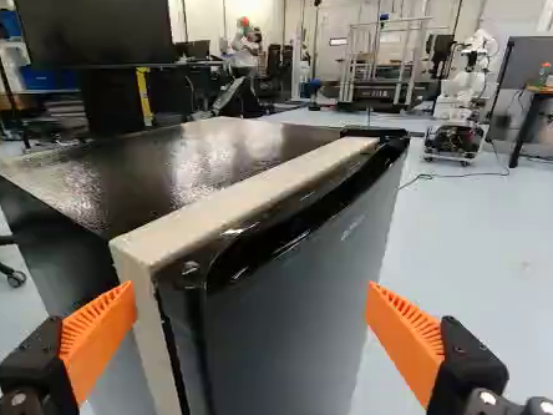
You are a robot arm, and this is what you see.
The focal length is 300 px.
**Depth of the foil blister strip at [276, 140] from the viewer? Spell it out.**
Not visible.

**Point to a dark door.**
[297, 335]

